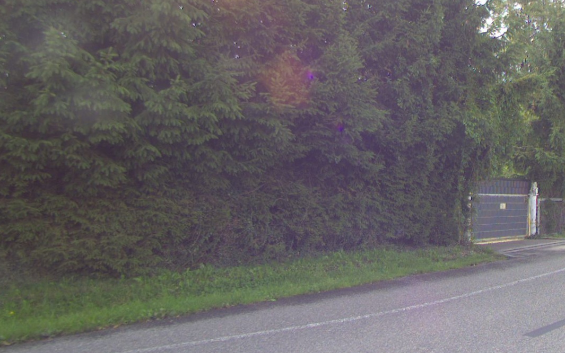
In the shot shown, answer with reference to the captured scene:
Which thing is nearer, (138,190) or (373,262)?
(138,190)

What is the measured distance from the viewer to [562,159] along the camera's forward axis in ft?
51.4

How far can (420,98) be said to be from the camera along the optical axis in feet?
40.0

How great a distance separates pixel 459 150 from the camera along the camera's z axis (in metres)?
11.9

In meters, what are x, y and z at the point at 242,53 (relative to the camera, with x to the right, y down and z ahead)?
(-0.62, -1.92, 8.79)

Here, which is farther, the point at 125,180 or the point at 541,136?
the point at 541,136

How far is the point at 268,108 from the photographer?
337 inches

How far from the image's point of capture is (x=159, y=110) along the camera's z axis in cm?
741

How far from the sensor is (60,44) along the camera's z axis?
7.09 metres

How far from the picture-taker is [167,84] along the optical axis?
7262mm

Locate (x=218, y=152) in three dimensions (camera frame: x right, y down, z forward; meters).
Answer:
(-1.00, -0.38, 8.84)

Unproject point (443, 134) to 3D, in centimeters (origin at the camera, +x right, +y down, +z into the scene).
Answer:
(381, -97, 1198)

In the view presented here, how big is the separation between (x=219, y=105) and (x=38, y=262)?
3234 mm

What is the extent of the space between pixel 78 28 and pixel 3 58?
968 millimetres

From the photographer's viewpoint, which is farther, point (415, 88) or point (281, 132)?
point (415, 88)

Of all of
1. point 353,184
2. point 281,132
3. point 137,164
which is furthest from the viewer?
point 353,184

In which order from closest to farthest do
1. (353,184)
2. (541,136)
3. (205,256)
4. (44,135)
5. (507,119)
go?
(44,135) → (205,256) → (353,184) → (507,119) → (541,136)

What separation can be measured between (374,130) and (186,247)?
439 cm

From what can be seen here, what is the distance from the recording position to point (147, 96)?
7.31 metres

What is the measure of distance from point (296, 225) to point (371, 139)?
8.55 ft

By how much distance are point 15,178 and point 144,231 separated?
1933 mm

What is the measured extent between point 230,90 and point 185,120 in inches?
29.7

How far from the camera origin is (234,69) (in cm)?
771
